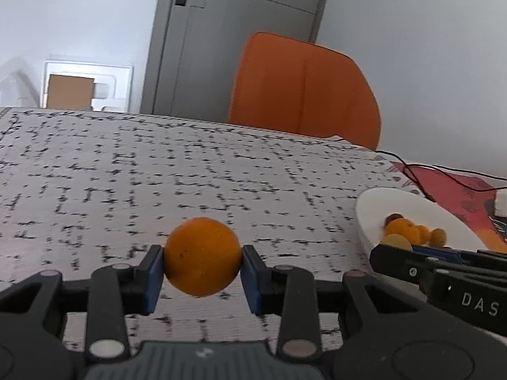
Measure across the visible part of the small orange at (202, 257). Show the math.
Physical span: about 3.4 cm
Endpoints: (202, 217), (202, 296)
Span in pixels = 296 - 217 = 79 px
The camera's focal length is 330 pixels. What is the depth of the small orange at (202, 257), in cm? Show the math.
Distance from the camera = focal length * physical span / span in pixels = 330 * 3.4 / 79 = 14.2 cm
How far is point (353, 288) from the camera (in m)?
0.085
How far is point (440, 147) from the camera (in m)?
0.892
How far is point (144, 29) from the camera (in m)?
1.502
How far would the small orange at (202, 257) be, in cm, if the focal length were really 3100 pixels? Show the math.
Distance from the camera = focal length * physical span / span in pixels = 3100 * 3.4 / 79 = 133.4 cm
